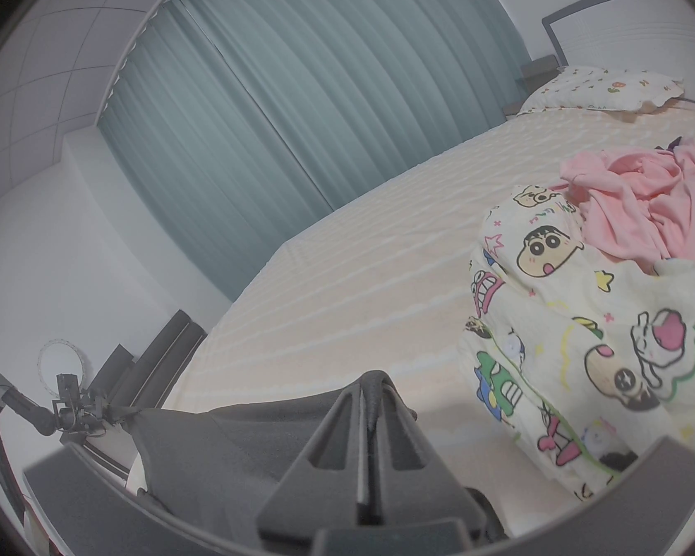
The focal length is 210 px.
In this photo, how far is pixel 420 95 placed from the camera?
3.242 feet

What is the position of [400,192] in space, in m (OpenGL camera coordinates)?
(0.187, 0.302, -0.719)

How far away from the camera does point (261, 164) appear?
1403 mm

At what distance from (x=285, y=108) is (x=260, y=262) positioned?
4.287 feet

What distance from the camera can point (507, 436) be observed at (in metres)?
0.106

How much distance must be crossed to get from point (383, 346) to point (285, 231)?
1621mm

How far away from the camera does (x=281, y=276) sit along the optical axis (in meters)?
0.774

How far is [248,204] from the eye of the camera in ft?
5.307

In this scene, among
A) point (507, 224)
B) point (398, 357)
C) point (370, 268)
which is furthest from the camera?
point (370, 268)

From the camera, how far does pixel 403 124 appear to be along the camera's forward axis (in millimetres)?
1104

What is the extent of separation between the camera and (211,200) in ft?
5.354

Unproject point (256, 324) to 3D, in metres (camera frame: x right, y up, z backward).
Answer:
(-0.242, -0.124, -0.542)

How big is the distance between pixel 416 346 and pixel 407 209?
1.395ft

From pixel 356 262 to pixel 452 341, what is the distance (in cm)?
30.4

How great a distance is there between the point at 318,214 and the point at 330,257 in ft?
3.462

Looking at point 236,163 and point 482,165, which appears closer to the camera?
point 482,165

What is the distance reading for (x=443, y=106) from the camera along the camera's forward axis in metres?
0.998

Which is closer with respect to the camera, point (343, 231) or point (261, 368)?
point (261, 368)

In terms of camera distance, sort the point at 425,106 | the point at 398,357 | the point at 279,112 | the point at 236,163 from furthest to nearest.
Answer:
the point at 236,163 → the point at 279,112 → the point at 425,106 → the point at 398,357

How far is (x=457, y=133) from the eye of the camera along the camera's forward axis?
107.3 cm

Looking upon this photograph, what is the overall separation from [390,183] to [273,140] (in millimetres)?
944

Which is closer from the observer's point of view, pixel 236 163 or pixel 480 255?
pixel 480 255

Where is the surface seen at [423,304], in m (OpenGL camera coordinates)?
(0.095, -0.034, -0.259)
